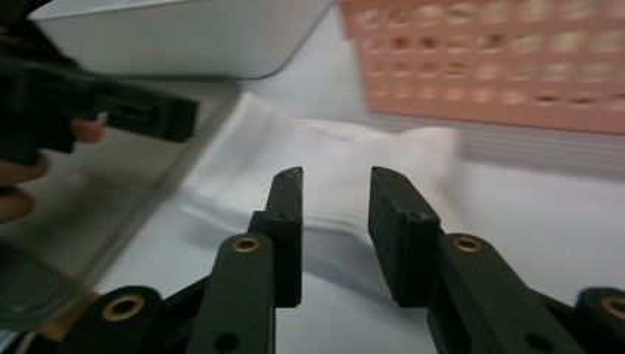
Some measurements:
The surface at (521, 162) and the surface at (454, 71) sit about 6.1 cm from each other.
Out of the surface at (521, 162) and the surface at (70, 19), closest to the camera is the surface at (521, 162).
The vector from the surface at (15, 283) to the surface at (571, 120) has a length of 33.5 cm.
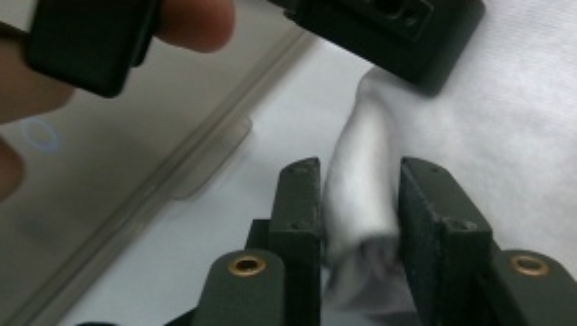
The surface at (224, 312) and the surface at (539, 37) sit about 8.9 cm from each other.
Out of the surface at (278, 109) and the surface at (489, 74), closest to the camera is the surface at (489, 74).
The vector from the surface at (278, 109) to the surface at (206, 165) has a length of 3.7 cm.
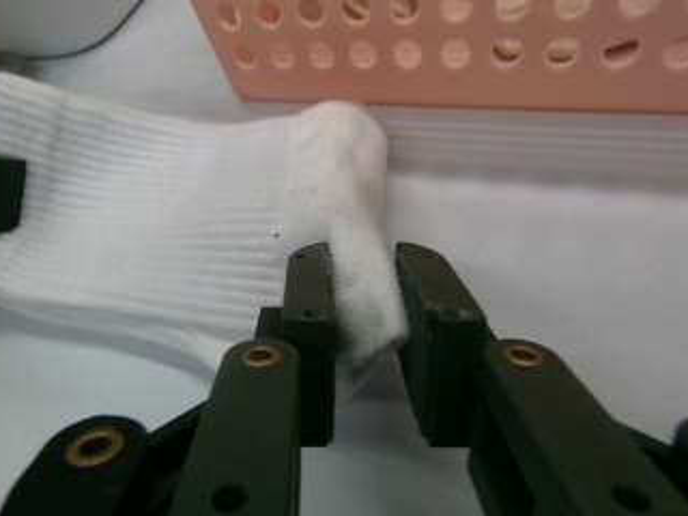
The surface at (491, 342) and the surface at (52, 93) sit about 14.8 cm from each other.
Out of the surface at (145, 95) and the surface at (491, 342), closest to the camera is the surface at (491, 342).
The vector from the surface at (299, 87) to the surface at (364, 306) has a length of 11.4 cm.
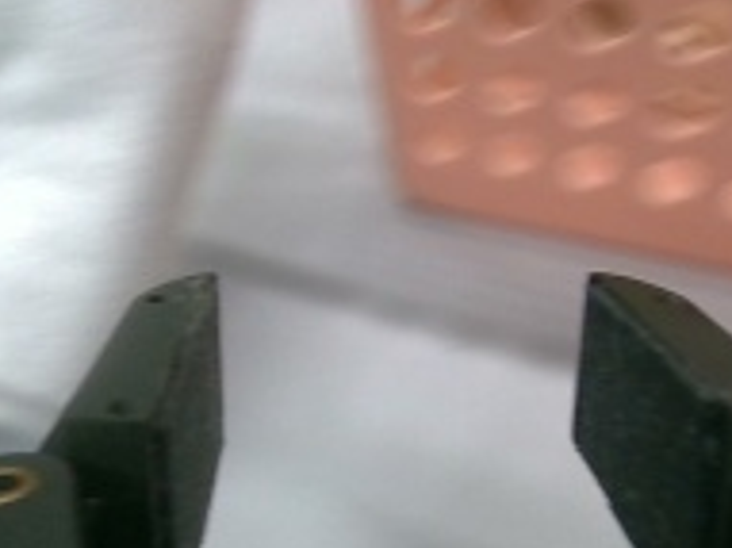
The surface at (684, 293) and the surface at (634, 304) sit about 8.2 cm from each other.
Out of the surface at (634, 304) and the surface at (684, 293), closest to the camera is the surface at (634, 304).
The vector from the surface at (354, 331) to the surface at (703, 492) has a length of 10.3 cm.
